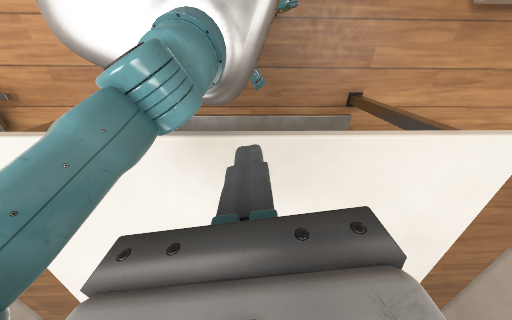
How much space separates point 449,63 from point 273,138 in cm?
144.9

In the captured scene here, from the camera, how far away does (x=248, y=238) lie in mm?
60

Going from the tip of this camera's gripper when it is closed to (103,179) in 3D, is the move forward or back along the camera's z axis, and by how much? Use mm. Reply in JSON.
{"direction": "forward", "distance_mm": 42}

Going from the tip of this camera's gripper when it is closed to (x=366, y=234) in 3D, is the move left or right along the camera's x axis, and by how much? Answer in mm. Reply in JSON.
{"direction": "right", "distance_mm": 38}

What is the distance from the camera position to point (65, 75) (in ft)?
3.597

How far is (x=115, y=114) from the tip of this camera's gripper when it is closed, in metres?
0.182

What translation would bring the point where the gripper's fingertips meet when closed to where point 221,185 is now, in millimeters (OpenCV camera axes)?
(-95, 74, 368)

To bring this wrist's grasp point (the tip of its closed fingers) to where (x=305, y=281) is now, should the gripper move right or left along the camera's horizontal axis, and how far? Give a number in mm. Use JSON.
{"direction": "right", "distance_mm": 17}

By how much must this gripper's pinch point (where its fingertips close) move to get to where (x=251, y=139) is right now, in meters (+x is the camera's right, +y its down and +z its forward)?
(-0.007, -0.051, 0.301)

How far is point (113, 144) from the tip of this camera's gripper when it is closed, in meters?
0.168

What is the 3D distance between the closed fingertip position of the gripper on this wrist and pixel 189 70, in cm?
25.3

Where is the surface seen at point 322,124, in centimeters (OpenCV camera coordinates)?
(39.6, -21.1, 107.9)

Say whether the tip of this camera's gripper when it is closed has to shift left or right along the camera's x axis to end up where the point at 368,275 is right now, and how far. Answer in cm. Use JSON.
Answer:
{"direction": "right", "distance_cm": 3.2}

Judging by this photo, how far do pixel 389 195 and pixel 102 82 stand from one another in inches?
28.43

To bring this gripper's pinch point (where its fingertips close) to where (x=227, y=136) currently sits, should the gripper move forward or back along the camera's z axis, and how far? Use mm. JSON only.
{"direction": "forward", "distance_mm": 299}

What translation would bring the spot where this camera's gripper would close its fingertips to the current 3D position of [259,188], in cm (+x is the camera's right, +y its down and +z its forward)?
(0.6, 1.5, -5.7)

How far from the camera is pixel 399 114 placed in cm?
80.9

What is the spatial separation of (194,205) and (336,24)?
3.912 feet

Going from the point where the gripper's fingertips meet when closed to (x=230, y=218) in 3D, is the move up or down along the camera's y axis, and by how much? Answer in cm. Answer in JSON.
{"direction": "down", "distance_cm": 2.6}

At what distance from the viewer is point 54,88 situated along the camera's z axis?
1.130 m
